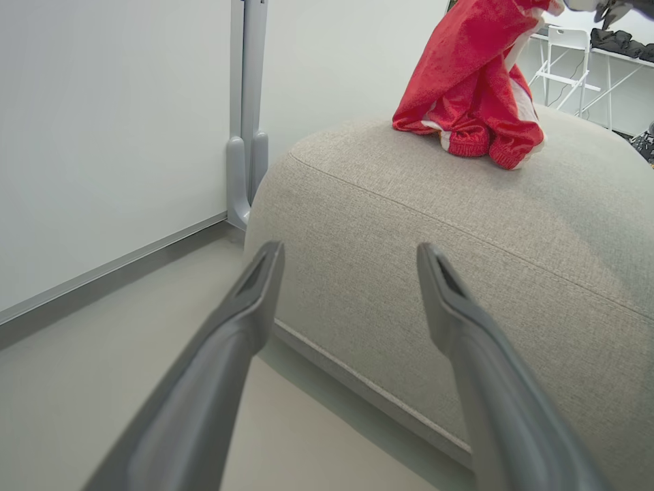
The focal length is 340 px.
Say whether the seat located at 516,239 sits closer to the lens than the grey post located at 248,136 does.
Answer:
yes
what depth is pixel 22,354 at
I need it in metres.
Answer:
~0.468 m
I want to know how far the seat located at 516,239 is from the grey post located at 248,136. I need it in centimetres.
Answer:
~54.1 cm
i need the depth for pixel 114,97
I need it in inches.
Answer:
~17.0 in
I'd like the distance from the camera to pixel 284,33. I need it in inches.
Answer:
~24.4 in
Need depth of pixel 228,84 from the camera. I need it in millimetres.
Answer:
~574 mm
